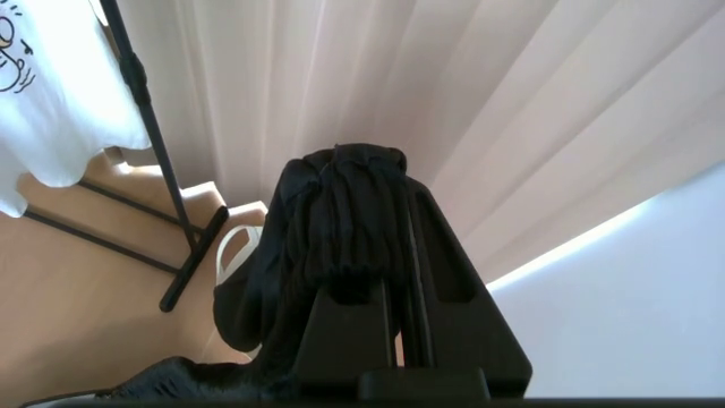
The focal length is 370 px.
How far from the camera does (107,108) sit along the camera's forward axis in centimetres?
91.5

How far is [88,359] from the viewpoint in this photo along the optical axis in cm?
102.9

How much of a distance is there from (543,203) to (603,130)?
0.813 ft

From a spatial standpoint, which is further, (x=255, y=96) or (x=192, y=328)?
(x=192, y=328)

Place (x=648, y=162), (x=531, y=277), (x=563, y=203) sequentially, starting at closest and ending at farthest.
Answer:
(x=648, y=162) < (x=563, y=203) < (x=531, y=277)

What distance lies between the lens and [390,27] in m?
0.633

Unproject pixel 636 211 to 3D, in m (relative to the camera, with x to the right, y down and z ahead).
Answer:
(0.593, 0.009, 0.786)

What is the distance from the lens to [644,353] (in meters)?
0.657

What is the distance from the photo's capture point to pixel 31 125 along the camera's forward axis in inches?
31.27

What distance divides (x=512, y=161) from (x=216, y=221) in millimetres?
986

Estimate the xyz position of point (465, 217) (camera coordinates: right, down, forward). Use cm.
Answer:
(29.0, 2.9, 102.7)

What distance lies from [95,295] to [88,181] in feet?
1.373

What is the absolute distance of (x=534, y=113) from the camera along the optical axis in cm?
68.7

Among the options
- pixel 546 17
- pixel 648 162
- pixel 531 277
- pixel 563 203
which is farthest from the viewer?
pixel 531 277

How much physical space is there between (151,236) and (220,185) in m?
0.300

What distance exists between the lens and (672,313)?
632 millimetres

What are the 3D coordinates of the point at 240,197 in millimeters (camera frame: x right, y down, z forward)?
(-427, -32, 1307)

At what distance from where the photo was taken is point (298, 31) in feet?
2.288

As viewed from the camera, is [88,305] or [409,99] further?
[88,305]

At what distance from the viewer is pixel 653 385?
629 mm

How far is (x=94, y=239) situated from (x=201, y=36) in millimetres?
845

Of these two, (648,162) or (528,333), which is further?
(528,333)

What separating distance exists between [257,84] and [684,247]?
0.933 metres
